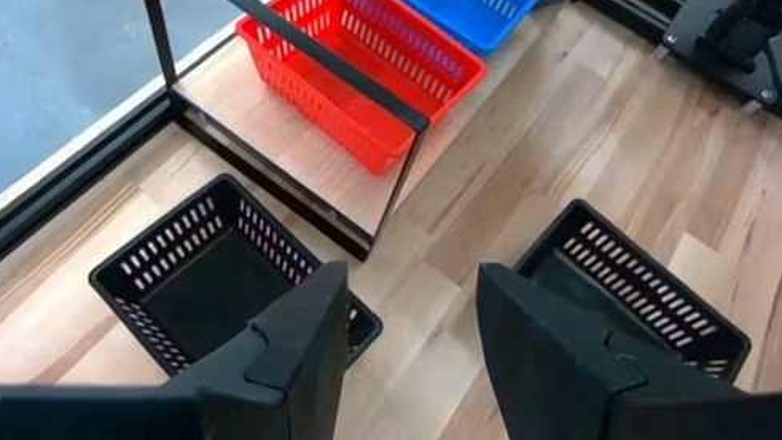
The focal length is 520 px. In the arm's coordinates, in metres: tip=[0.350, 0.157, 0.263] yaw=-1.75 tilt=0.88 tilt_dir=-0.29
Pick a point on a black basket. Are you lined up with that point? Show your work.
Black basket: at (191, 279)
Going straight down, the gripper lands at: (337, 429)
Error right in the image ~ -0.113 m
Error up in the image ~ 0.100 m
Image right, in the arm's axes = (cos(yaw), sin(yaw)) = (cos(-1.75), sin(-1.75)) = (-0.178, -0.984)
Image up, in the arm's axes = (-sin(yaw), cos(yaw)) = (0.984, -0.178)
Move = error right * image right + error up * image up = -0.113 * (-0.178, -0.984) + 0.100 * (0.984, -0.178) = (0.119, 0.093) m
Goal = tip + move = (0.350, 0.157) + (0.119, 0.093) = (0.469, 0.250) m
Length of the move = sqrt(0.119**2 + 0.093**2) = 0.151 m
Lined up (within 0.02 m)? 0.151 >= 0.02, so no
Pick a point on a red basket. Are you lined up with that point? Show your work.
Red basket: at (344, 10)
Going straight down, the gripper lands at: (337, 429)
Error right in the image ~ -0.011 m
Error up in the image ~ 0.321 m
Image right, in the arm's axes = (cos(yaw), sin(yaw)) = (cos(-1.75), sin(-1.75)) = (-0.178, -0.984)
Image up, in the arm's axes = (-sin(yaw), cos(yaw)) = (0.984, -0.178)
Move = error right * image right + error up * image up = -0.011 * (-0.178, -0.984) + 0.321 * (0.984, -0.178) = (0.318, -0.046) m
Goal = tip + move = (0.350, 0.157) + (0.318, -0.046) = (0.668, 0.111) m
Length of the move = sqrt(0.318**2 + (-0.046)**2) = 0.321 m
Lined up (within 0.02 m)? 0.321 >= 0.02, so no
